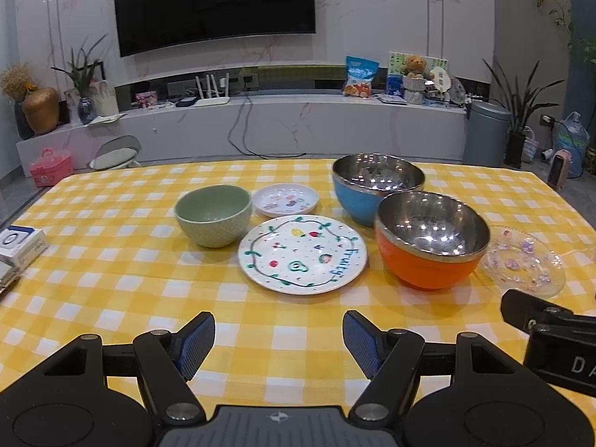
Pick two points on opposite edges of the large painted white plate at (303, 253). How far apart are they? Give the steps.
Real size ≈ 14.2 cm
Edges: (237, 255), (367, 255)
Apparent size = 367 - 237 = 130 px
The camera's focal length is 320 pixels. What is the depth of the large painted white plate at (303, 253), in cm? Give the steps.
Distance from the camera = focal length * real size / apparent size = 320 * 14.2 / 130 = 35.0 cm
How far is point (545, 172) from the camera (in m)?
1.523
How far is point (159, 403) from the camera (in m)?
0.061
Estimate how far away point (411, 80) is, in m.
1.512
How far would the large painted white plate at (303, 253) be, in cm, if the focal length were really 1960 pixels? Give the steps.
Distance from the camera = focal length * real size / apparent size = 1960 * 14.2 / 130 = 214.1 cm
